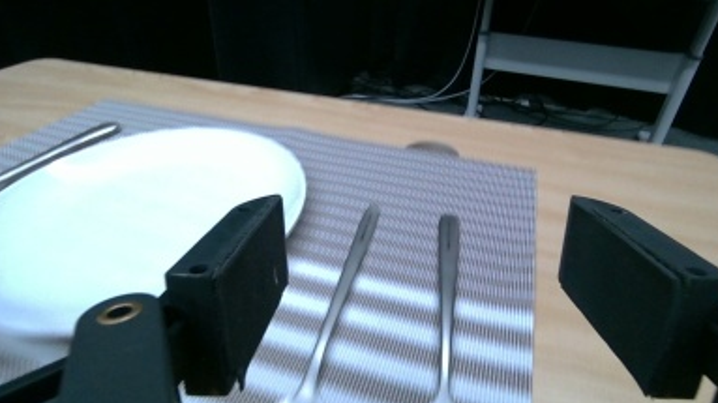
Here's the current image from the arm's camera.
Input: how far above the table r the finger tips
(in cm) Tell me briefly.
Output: I'd estimate 11 cm.
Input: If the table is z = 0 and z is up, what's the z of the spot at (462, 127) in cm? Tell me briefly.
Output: Its height is 0 cm.
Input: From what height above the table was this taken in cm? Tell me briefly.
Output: The camera is at 18 cm.
